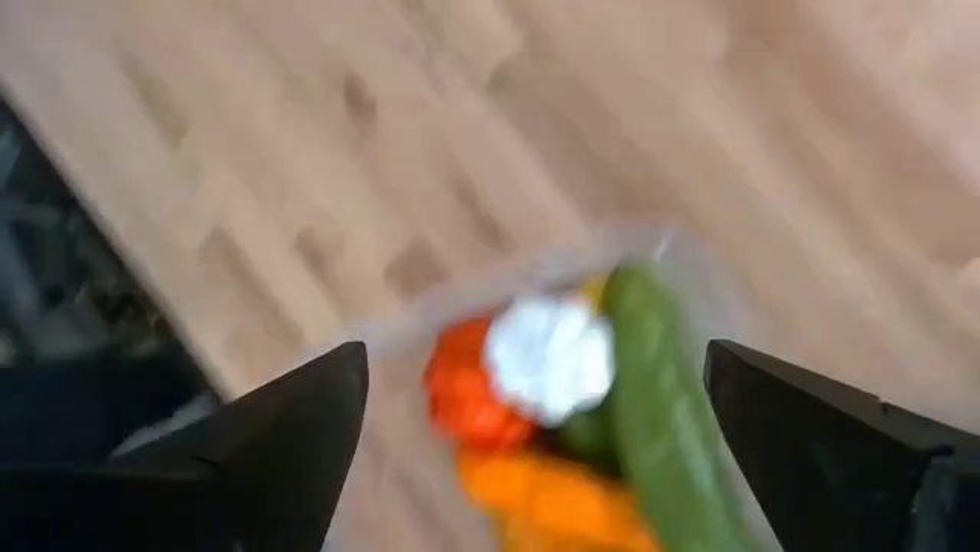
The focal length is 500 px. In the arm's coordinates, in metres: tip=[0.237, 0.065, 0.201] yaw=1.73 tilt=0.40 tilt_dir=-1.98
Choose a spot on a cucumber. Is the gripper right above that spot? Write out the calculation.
Cucumber: pixel (662, 416)
Going straight down, the gripper lands at: (624, 269)
Error right in the picture ≈ 0.022 m
Error up in the picture ≈ -0.062 m
Picture right, in the arm's axes = (cos(yaw), sin(yaw)) = (cos(1.73), sin(1.73)) = (-0.159, 0.987)
Picture up, in the arm's axes = (-sin(yaw), cos(yaw)) = (-0.987, -0.159)
Move = error right · picture right + error up · picture up = 0.022 · (-0.159, 0.987) + (-0.062) · (-0.987, -0.159) = (0.058, 0.032) m
New position = tip + move = (0.237, 0.065) + (0.058, 0.032) = (0.295, 0.097) m
Distance to move = √(0.058² + 0.032²) = 0.066 m
Lined up (within 0.02 m)? 0.066 ≥ 0.02, so no
